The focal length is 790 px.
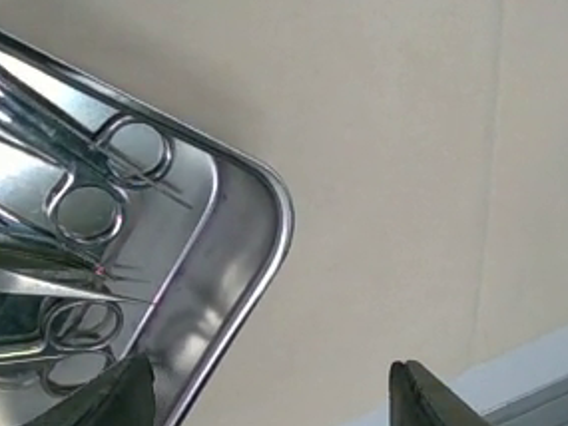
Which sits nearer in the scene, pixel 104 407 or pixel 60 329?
pixel 104 407

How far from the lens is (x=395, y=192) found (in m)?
0.335

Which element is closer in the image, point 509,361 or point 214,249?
point 214,249

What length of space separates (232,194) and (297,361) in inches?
3.81

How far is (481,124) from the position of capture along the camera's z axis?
34.0cm

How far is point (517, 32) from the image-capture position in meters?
0.327

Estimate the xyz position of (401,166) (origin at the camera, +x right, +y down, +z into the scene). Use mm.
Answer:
(49, -19, 330)

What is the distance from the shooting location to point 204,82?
0.275 metres

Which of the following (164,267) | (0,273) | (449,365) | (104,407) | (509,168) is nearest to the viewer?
(104,407)

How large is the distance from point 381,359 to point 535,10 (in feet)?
0.562

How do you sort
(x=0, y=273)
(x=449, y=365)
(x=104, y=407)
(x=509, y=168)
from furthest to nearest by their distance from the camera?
(x=449, y=365)
(x=509, y=168)
(x=0, y=273)
(x=104, y=407)

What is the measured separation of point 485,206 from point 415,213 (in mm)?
40

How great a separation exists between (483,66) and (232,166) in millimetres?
116

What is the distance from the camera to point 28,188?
0.856 ft

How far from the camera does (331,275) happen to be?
33.9 cm

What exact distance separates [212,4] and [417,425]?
184 millimetres

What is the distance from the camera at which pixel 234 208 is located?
29.6 centimetres

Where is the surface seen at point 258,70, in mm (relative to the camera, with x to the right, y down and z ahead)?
(-9, -49, 282)

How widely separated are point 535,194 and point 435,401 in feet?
0.920

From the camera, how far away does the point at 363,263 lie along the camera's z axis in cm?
34.5

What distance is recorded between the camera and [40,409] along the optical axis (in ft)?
0.980

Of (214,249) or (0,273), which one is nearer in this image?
(0,273)

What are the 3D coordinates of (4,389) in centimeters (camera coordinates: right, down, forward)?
(-10.4, 6.6, 28.8)
